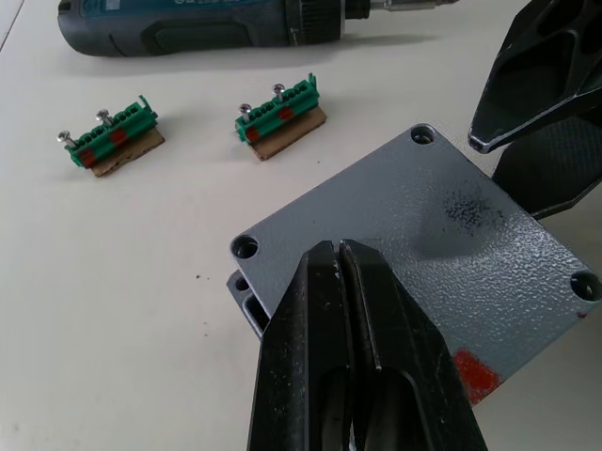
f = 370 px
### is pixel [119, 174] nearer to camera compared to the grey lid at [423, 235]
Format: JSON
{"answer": false}

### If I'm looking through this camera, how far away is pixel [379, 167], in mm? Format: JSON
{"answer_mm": 121}

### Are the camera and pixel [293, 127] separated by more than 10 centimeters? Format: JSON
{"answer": true}

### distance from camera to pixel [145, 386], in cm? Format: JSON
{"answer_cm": 15.0}

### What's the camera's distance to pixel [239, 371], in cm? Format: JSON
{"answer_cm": 15.0}

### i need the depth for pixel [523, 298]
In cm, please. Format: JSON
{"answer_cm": 9.9}

